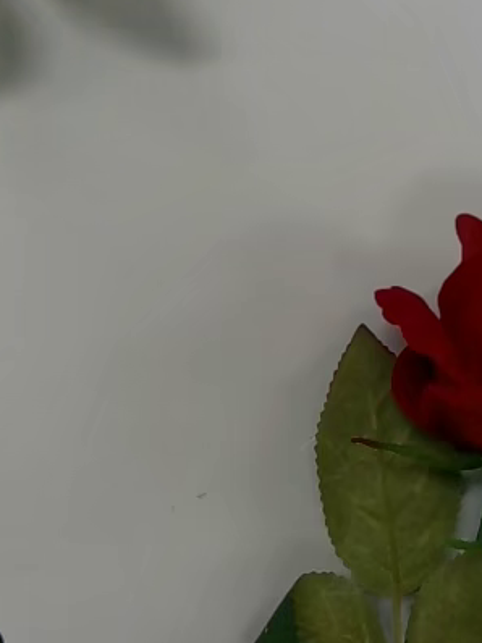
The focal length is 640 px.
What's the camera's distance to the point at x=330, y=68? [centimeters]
21.4 cm
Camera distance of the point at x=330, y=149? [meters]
0.208 m
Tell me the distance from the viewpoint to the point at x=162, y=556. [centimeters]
18.2 cm
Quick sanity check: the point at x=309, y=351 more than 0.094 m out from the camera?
yes
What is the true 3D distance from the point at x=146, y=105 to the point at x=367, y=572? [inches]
6.3 in
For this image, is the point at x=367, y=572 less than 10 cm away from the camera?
no
